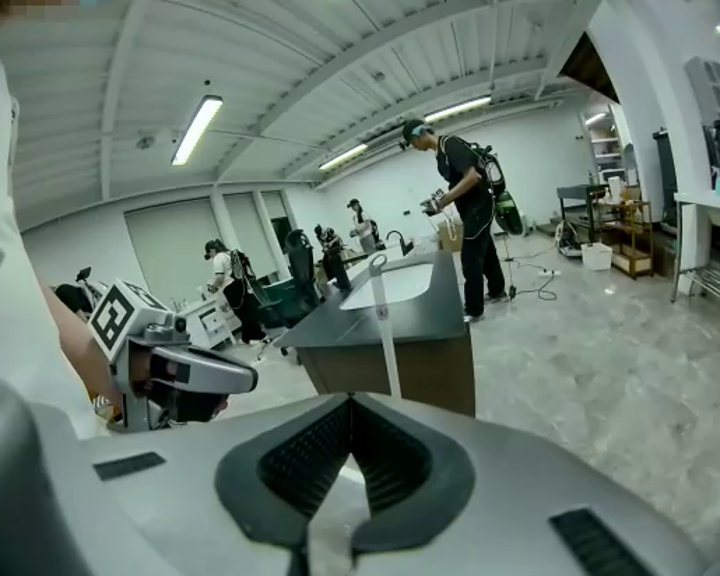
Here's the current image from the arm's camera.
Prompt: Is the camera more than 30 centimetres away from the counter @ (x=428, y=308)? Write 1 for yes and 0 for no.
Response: 1

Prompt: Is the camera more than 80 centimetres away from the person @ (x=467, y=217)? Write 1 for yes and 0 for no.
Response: 1

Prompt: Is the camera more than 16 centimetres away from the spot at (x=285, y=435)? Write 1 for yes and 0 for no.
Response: 0

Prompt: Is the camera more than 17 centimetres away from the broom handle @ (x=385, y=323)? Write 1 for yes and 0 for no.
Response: 1

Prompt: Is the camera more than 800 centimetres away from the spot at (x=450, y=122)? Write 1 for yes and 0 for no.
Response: 0

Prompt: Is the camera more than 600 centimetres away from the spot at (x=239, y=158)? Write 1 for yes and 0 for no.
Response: 0

